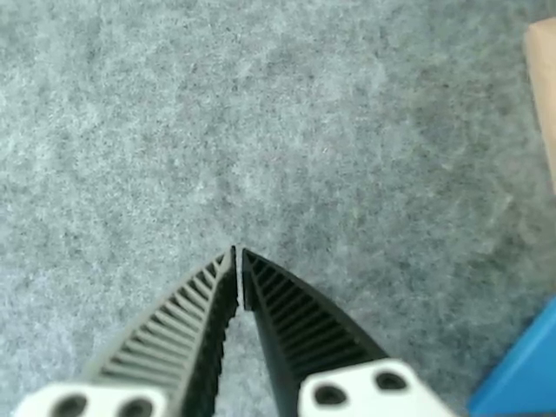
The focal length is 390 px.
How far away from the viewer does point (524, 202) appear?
0.448 ft

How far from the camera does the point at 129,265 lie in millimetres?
169

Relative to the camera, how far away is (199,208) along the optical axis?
6.43 inches

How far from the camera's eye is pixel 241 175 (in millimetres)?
160

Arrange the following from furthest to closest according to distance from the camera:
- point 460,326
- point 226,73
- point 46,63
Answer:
point 46,63, point 226,73, point 460,326

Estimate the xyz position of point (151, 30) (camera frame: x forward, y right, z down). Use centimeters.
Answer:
(17.3, -5.5, -7.9)

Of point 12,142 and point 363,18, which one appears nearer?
point 363,18

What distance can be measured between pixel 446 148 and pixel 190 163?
10.1 centimetres

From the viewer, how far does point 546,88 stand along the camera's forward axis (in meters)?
0.130

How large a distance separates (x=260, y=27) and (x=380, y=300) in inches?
4.67

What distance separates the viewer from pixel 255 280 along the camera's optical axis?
11.3 centimetres

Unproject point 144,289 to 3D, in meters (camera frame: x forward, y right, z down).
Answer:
(0.167, -0.056, 0.034)

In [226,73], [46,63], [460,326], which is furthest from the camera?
[46,63]

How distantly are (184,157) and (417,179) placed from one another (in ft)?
0.308

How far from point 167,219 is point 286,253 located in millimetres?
53

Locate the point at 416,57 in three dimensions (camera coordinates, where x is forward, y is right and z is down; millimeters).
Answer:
(147, 52, -57)

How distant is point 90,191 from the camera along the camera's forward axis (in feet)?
0.573

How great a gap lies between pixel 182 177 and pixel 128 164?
0.087 feet

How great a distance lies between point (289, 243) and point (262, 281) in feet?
0.136

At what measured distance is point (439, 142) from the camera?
0.472ft

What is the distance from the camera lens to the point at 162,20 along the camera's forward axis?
17.2 centimetres

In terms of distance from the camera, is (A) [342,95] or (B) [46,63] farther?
(B) [46,63]

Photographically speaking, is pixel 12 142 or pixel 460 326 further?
pixel 12 142
